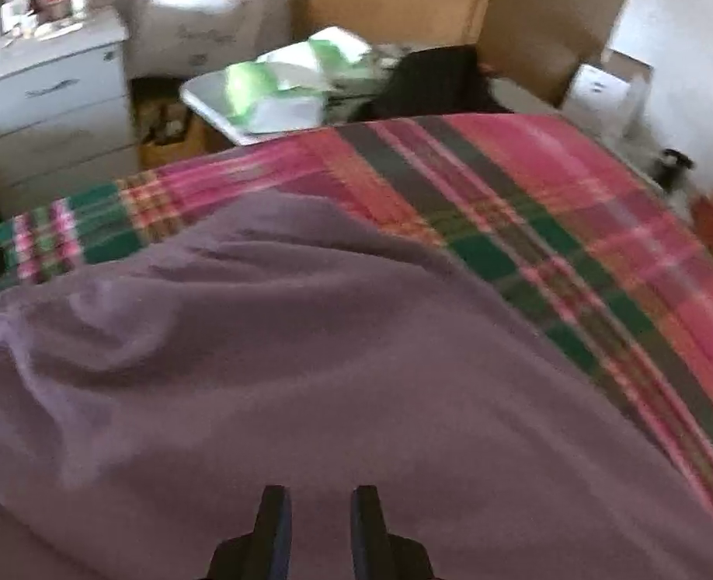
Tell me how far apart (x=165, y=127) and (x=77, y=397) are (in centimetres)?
120.4

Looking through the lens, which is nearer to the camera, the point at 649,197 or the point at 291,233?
the point at 291,233

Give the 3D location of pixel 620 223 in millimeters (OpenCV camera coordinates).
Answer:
(218, -63, 356)

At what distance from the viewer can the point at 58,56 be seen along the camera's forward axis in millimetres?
780

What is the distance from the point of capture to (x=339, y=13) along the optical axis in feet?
4.104

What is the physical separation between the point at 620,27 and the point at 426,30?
24.30 inches

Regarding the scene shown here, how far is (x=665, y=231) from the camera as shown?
1.215ft

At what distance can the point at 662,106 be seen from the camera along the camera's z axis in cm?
105.7

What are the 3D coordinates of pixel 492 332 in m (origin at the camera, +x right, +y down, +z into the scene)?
(0.068, 0.020, 0.233)

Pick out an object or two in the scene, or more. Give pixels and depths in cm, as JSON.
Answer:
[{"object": "purple garment", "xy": [290, 347], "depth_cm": 20.5}, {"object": "green tissue pack", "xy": [249, 82], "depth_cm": 56.6}, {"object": "black garment", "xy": [435, 82], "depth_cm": 59.3}, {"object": "folding table", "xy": [234, 128], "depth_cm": 58.9}]

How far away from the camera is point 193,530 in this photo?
14.6 centimetres

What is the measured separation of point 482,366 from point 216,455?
0.125 meters

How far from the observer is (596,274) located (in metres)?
0.302

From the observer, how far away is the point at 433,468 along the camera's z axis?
0.587 ft

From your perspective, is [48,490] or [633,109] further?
[633,109]

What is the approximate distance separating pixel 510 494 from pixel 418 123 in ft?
1.020

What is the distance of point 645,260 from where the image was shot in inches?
13.00

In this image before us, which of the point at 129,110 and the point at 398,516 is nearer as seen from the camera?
the point at 398,516
